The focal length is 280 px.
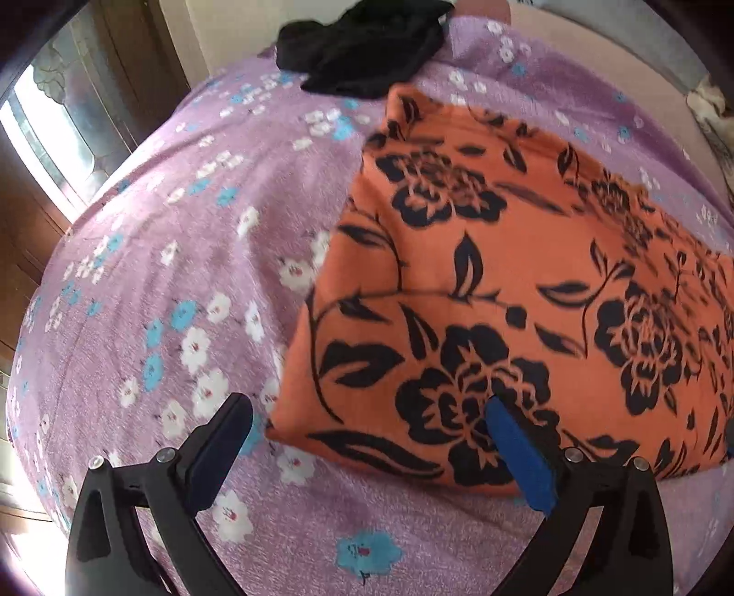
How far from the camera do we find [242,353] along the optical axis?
13.6 cm

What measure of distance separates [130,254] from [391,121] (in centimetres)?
24.7

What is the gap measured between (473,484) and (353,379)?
6.6 cm

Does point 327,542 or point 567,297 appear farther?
point 567,297

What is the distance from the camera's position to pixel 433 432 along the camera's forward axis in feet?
0.322

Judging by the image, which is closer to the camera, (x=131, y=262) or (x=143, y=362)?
(x=143, y=362)

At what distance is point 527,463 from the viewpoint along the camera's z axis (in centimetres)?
6.8

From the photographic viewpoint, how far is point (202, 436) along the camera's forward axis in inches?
2.96

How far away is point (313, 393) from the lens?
0.097 m

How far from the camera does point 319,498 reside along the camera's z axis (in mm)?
103

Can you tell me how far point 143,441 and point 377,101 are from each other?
391 mm

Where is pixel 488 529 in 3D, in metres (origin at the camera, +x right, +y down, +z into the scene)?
(0.053, 0.093, 0.087)

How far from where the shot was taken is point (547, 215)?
132 mm

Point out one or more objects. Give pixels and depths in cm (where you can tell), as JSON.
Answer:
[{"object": "orange floral garment", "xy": [504, 275], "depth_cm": 12.4}, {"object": "black garment", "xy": [362, 50]}, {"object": "purple floral bedspread", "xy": [151, 256], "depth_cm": 17.8}]

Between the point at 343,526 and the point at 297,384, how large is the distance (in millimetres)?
68

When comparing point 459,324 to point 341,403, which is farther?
point 459,324

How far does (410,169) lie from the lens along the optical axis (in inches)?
6.05

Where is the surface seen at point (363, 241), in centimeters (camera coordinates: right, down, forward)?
(-0.1, -3.4, 12.7)
